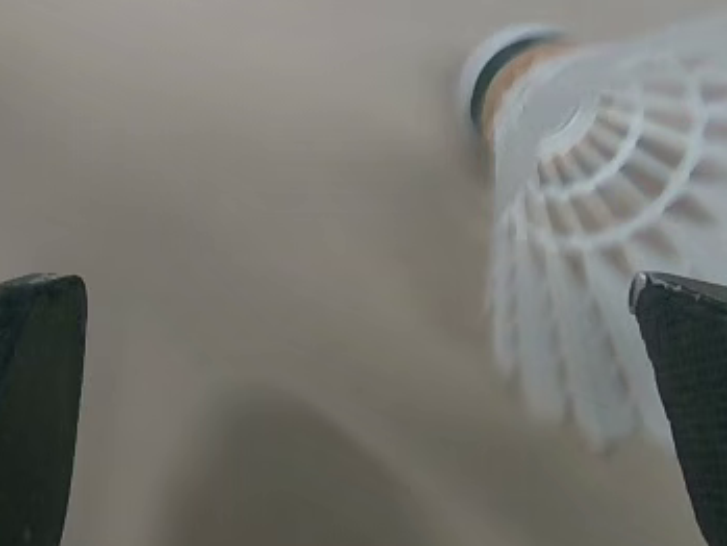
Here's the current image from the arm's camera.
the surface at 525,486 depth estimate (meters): 0.12
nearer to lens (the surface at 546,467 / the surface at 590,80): surface at 546,467
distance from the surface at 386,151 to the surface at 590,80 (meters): 0.04
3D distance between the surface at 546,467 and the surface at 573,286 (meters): 0.03
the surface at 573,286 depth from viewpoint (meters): 0.13
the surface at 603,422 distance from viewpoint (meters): 0.12
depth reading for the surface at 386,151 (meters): 0.17
